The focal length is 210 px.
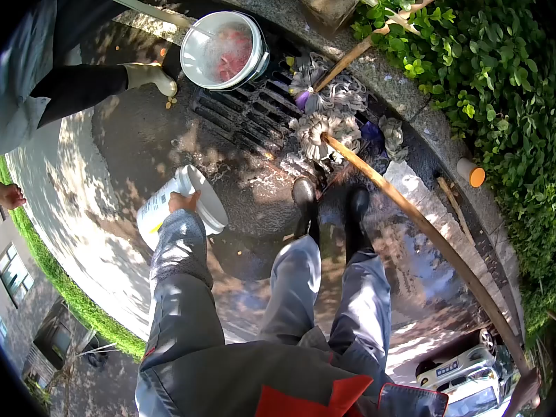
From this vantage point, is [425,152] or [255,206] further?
[255,206]

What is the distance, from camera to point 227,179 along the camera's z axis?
103.7 cm

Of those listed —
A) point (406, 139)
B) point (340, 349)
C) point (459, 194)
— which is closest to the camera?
point (340, 349)

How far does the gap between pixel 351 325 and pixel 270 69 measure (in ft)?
3.180

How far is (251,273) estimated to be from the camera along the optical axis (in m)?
1.384

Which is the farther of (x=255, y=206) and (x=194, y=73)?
(x=255, y=206)

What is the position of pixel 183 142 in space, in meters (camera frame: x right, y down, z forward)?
(-0.484, -0.327, 0.974)

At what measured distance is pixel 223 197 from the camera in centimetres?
109.9

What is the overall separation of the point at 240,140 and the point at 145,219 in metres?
0.543

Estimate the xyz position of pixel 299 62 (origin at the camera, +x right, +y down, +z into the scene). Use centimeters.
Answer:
(7.6, -57.3, 69.3)

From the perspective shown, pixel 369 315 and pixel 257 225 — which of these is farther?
pixel 257 225

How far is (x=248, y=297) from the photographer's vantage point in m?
1.585

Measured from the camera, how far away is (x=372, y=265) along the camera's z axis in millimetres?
659

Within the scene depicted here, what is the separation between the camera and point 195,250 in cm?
43.8

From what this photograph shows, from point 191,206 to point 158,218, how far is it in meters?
0.182

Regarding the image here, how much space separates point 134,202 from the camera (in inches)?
50.95

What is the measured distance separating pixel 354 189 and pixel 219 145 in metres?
0.658

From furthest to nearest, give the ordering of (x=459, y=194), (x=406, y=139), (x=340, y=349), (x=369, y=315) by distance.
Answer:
1. (x=459, y=194)
2. (x=406, y=139)
3. (x=369, y=315)
4. (x=340, y=349)

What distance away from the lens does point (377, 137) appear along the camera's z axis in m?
0.801

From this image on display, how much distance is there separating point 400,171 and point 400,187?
0.285 ft

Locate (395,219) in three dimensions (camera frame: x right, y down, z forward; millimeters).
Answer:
(628, 63, 1019)

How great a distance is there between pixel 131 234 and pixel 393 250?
1.991 m

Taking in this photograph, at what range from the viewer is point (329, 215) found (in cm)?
103.4
